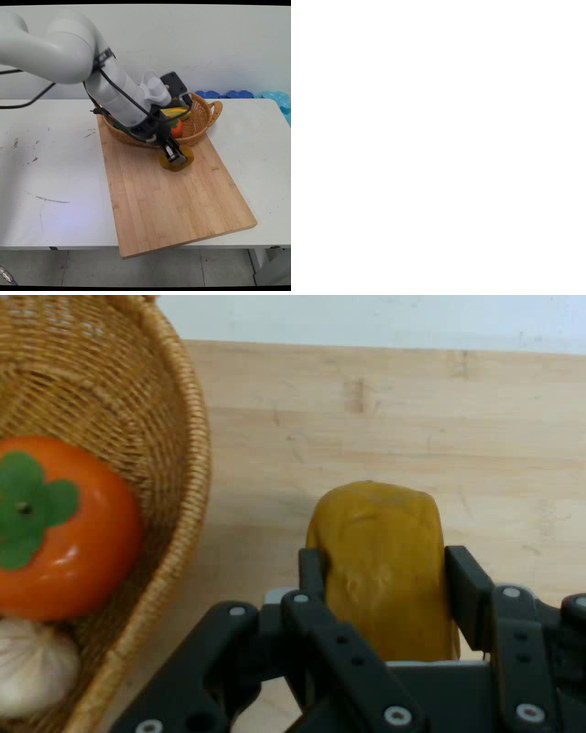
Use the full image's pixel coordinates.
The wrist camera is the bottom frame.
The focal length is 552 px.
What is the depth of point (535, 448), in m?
0.333
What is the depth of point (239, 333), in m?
0.368
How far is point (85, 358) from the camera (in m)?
0.336
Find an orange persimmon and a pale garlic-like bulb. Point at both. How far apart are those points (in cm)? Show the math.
Orange persimmon: at (64, 528), depth ~ 24.6 cm
Pale garlic-like bulb: at (32, 665), depth ~ 25.4 cm
Gap in the image plane ~ 6.5 cm
Depth gap = 25.4 - 24.6 = 0.8 cm
Straight-line distance = sqrt(gap in the image plane**2 + depth gap**2) = sqrt(6.5**2 + 0.8**2) = 6.5 cm
